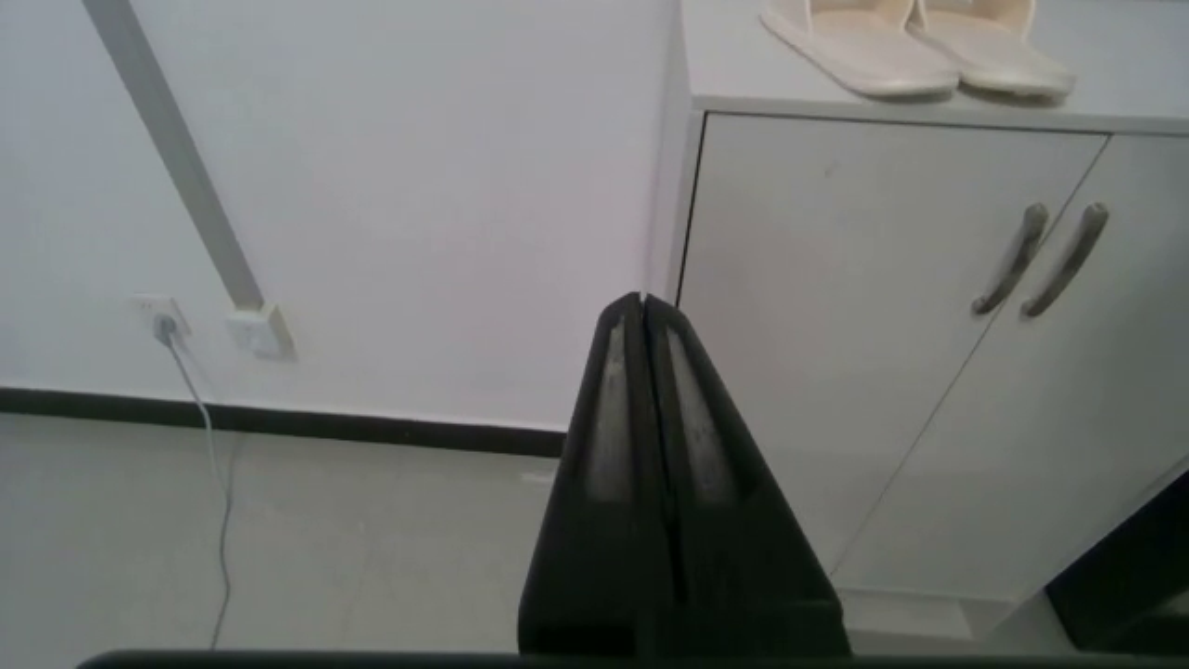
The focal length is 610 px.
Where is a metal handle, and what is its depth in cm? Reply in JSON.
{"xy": [1097, 214], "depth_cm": 33.5}
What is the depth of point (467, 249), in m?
0.680
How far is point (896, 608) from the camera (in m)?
0.781
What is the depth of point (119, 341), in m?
0.823
